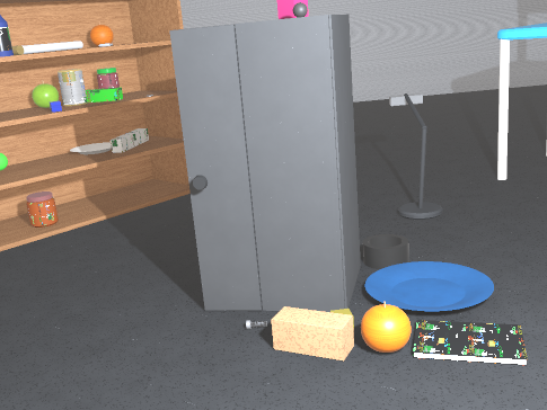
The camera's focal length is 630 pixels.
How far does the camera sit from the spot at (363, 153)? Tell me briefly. About 258.8 centimeters from the camera.
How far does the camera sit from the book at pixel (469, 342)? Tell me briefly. About 101.9 centimeters from the camera.
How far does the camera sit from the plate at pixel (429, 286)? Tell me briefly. About 125.9 centimeters from the camera.
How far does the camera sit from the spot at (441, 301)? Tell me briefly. About 119.1 centimeters from the camera.
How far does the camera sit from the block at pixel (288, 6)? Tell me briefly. About 120.4 centimeters from the camera.
